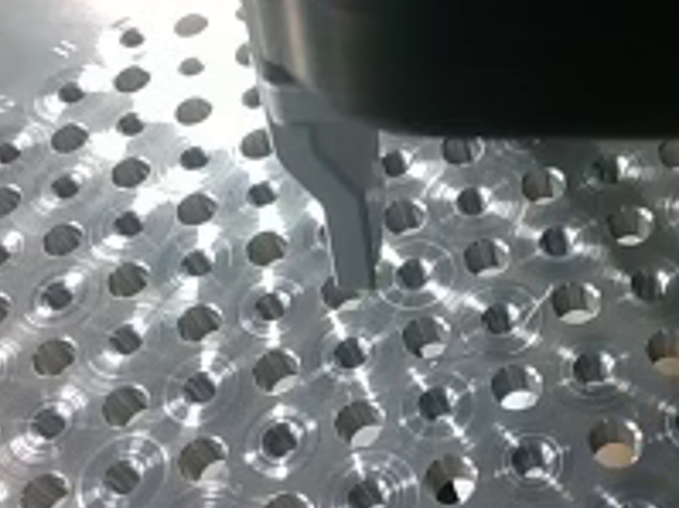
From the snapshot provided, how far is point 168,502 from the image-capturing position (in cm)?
18.6

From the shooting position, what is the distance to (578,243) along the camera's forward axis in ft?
0.64

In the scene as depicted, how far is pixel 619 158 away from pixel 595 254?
0.076 ft

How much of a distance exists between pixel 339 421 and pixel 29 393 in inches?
2.41

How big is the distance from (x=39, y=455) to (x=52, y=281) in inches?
1.50

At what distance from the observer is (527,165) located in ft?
0.68

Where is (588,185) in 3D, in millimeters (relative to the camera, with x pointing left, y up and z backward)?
(-49, 13, -200)

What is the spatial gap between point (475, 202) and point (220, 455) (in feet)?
0.22

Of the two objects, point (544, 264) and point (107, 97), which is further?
point (107, 97)

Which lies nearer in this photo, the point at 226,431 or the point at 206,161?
the point at 226,431

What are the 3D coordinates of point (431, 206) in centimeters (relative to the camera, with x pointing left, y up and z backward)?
(-1.8, 1.0, -20.7)

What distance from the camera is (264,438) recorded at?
0.19 meters

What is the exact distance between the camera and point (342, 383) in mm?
190

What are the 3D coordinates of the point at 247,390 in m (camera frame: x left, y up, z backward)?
(0.017, -0.025, -0.195)

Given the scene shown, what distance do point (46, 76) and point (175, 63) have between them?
0.104ft

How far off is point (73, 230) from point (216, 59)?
52 millimetres

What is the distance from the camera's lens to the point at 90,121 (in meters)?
0.24

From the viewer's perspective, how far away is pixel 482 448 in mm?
176

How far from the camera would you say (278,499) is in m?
0.18

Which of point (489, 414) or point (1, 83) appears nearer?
point (489, 414)

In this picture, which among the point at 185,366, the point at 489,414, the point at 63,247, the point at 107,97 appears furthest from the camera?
the point at 107,97

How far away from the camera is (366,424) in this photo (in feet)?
0.61

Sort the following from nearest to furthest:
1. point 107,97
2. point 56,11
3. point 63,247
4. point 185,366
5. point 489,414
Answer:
point 489,414 < point 185,366 < point 63,247 < point 107,97 < point 56,11
